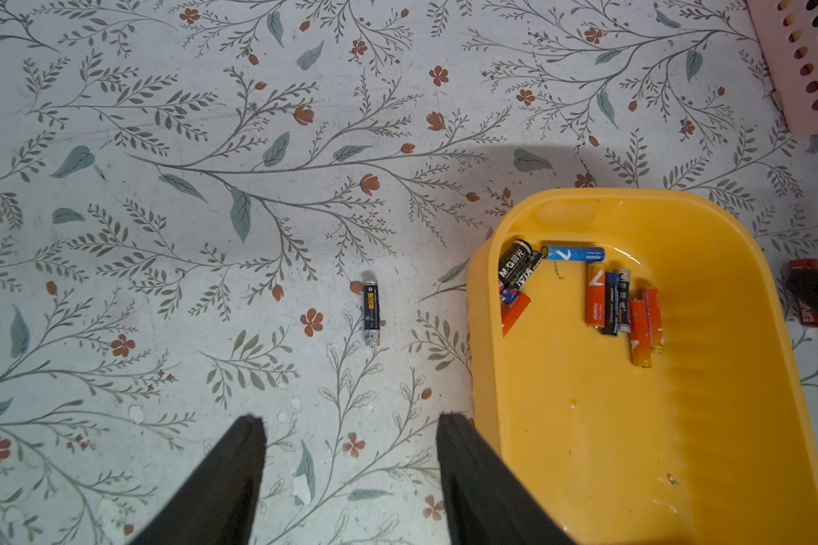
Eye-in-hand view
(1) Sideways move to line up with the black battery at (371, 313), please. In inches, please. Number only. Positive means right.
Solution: +0.3
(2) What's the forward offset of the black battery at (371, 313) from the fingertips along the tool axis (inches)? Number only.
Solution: 4.8
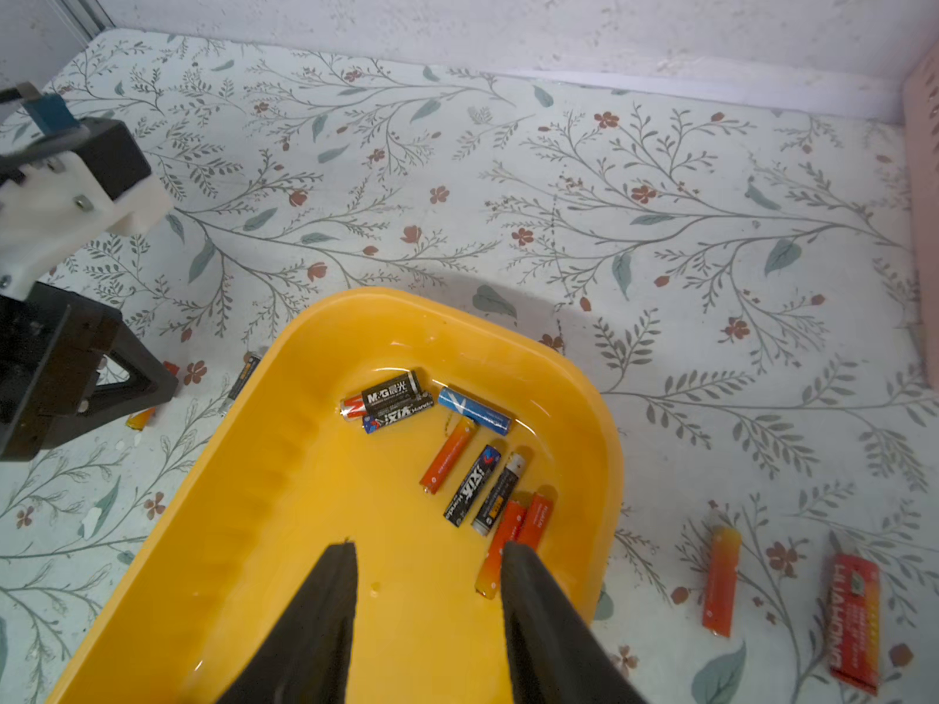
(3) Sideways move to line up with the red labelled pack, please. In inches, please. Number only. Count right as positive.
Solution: +7.1
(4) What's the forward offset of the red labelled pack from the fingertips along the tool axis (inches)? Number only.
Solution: 1.6
